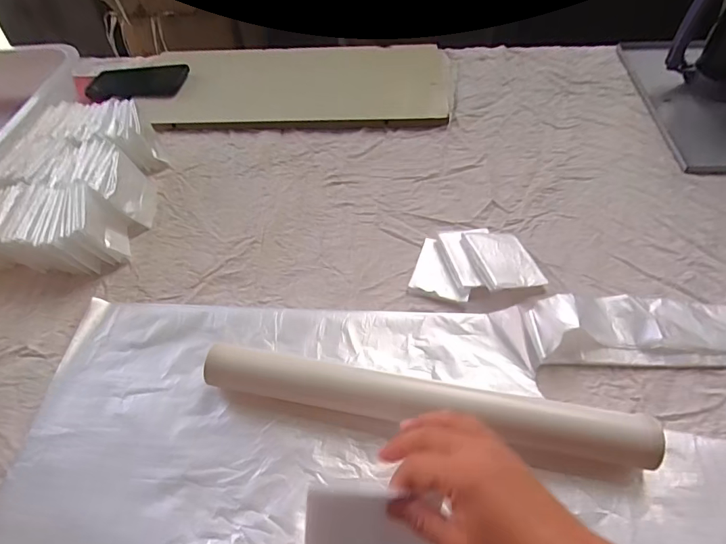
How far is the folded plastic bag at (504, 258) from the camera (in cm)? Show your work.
Edge pixels: (462, 236), (547, 283)
True size ≈ 10.4 cm
Size in pixels = √((547 - 462)² + (283 - 236)²) = 97 px
Focal length ≈ 450 px
Distance from the camera = focal length · true size / size in pixels = 450 · 10.4 / 97 = 48.2 cm
